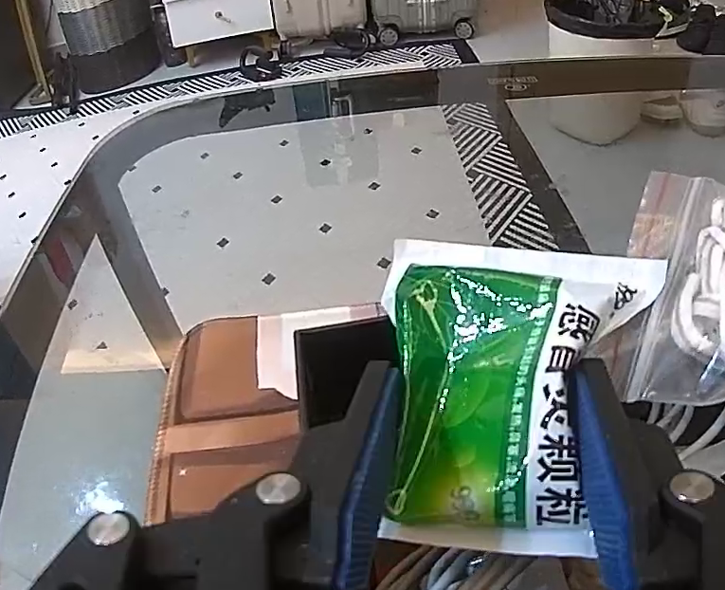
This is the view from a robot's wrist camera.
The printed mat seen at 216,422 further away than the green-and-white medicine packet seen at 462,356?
Yep
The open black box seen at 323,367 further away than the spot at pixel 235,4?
Nope
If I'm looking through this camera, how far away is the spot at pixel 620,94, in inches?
17.2 in
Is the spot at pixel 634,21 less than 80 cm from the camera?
Nope
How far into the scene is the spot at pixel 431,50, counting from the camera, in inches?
64.7 in
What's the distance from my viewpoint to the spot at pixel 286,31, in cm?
168.3 cm
